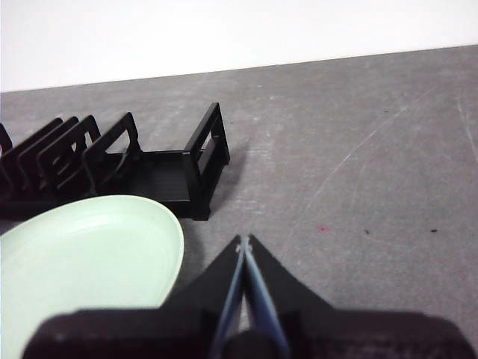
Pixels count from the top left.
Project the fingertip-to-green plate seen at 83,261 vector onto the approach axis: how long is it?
15.1 centimetres

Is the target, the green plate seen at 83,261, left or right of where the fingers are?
left

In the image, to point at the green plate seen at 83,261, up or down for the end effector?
down

